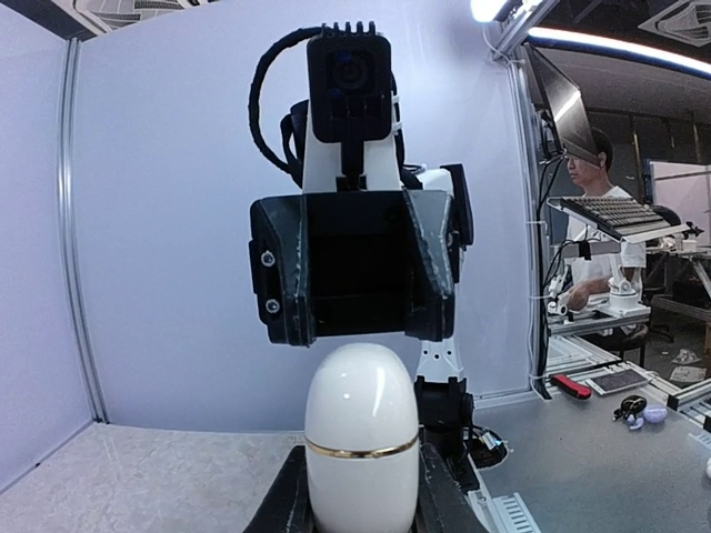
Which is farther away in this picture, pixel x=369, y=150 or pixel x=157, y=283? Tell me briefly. The farther one is pixel x=157, y=283.
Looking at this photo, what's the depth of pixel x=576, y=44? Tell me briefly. Estimated at 253.0 centimeters.
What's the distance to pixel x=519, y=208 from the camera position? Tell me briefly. Pixel x=519, y=208 sits about 74.5 centimeters away.
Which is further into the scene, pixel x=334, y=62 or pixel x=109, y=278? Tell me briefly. Pixel x=109, y=278, it's more distant.
